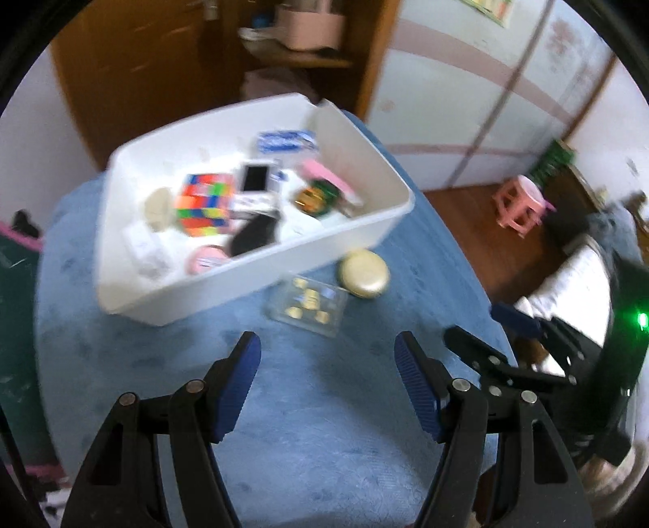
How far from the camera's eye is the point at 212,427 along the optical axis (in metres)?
0.06

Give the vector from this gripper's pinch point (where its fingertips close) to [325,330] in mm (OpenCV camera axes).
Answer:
(0, 18, 95)

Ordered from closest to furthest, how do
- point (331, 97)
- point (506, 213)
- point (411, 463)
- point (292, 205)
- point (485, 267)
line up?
point (411, 463), point (292, 205), point (331, 97), point (485, 267), point (506, 213)

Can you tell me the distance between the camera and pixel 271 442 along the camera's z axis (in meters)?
0.19

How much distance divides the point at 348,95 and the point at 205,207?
70.0 cm

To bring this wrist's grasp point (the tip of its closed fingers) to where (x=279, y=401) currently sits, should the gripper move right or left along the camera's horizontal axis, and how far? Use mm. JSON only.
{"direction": "left", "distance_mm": 43}

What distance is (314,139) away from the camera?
0.35m

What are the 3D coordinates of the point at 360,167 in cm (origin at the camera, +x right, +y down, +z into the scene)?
(4.3, -13.0, 28.9)

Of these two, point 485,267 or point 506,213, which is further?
point 506,213

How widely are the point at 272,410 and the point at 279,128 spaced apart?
37.3 centimetres

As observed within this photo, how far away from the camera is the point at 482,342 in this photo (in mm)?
134

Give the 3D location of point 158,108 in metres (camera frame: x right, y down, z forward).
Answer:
(-0.827, -0.810, 0.825)

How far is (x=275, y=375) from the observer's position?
0.22 metres

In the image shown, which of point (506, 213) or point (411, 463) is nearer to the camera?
point (411, 463)

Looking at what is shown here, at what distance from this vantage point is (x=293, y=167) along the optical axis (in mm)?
329

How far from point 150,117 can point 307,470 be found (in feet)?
4.78

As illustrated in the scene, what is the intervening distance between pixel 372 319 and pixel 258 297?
12.3 centimetres

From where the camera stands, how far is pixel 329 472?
0.604 feet

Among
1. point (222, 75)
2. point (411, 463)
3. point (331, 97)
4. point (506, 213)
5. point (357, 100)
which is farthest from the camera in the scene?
point (506, 213)

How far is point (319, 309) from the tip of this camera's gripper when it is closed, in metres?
0.10

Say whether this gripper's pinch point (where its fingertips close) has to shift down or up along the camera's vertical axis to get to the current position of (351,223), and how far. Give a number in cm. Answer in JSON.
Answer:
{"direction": "up", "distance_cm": 7.5}

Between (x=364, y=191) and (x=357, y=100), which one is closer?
(x=364, y=191)

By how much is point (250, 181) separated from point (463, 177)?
147.3 centimetres

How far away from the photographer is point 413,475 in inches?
7.34

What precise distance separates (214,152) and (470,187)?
166.6cm

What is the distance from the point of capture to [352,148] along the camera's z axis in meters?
0.29

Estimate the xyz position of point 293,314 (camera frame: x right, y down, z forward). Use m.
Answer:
(-0.029, 0.039, 0.223)
